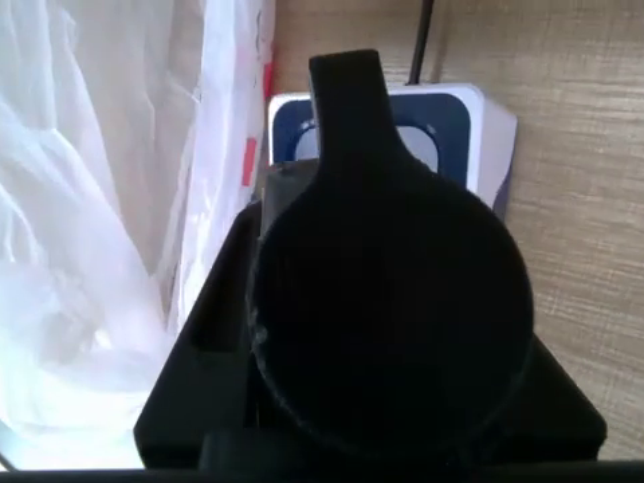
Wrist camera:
In this picture, how far from the camera is point (x=22, y=62)? Answer: 22.8 centimetres.
camera to point (x=34, y=271) distance pls Answer: 24.3 centimetres.
Camera-to-point (x=89, y=242) range? Answer: 27.3 centimetres.
quick q: point (x=506, y=30) farther from cam than point (x=8, y=407)? (yes/no) Answer: No.
What's the spatial distance between point (x=557, y=129) and point (x=34, y=271)? Answer: 28.1 centimetres.
